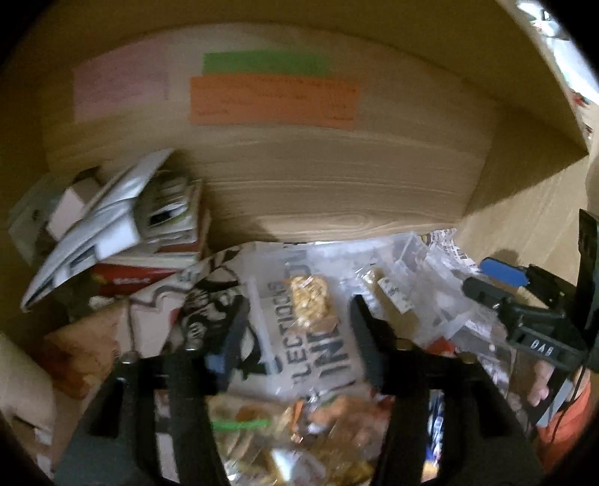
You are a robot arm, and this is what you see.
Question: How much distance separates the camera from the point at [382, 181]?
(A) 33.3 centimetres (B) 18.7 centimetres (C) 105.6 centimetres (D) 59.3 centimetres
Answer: (A) 33.3 centimetres

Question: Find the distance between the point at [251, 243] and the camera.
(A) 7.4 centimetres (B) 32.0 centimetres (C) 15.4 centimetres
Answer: (B) 32.0 centimetres

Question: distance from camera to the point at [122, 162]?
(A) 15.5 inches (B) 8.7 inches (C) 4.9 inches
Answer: (B) 8.7 inches

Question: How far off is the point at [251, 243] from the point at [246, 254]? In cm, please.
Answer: 2.0 centimetres

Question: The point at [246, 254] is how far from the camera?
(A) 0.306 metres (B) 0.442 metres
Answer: (A) 0.306 metres

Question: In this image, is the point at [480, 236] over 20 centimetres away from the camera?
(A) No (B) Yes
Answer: (B) Yes

